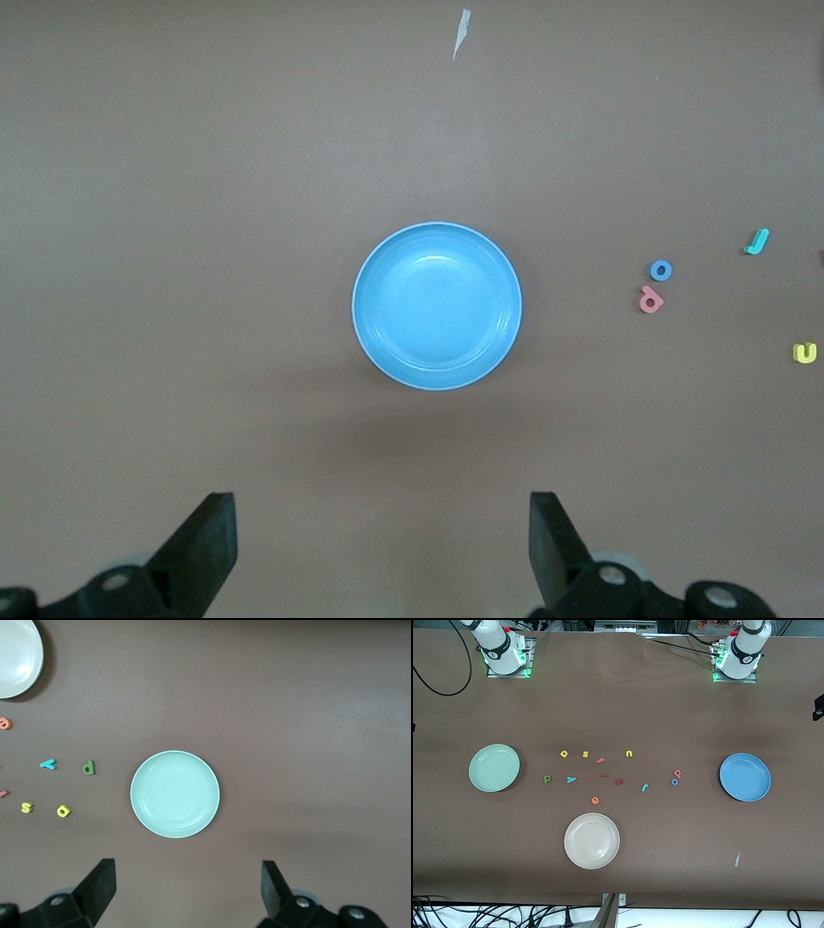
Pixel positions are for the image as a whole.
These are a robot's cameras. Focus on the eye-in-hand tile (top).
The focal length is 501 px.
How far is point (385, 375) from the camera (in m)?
0.617
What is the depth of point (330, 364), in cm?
61.5
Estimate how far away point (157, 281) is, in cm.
60.1
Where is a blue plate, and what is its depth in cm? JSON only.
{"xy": [436, 307], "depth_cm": 59.9}
